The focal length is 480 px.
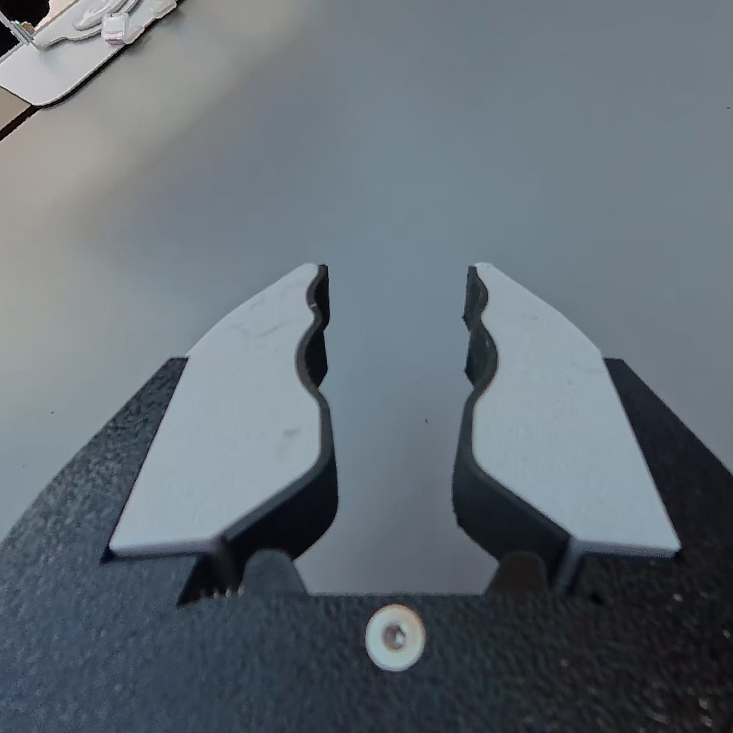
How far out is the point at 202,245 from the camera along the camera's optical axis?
25.6 centimetres

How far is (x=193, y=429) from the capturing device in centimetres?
8.1

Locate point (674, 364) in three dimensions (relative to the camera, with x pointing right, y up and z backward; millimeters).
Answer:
(100, 2, -149)

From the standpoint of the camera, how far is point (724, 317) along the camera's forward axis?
148mm

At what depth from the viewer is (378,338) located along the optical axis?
0.635ft

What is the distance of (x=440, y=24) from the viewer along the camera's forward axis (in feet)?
0.864

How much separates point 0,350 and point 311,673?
11.82 inches

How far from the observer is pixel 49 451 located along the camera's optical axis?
23.3 centimetres

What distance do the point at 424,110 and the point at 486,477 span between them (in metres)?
0.226

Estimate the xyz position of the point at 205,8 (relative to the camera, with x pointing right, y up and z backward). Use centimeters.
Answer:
(-13.5, 30.6, -38.3)

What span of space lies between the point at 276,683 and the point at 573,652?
2.9 centimetres

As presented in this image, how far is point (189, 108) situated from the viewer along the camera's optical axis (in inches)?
12.63

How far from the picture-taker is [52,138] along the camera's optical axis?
0.371 metres

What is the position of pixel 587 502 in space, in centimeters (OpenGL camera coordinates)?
(3.1, -1.8, -6.7)

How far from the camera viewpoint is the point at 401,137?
0.236m
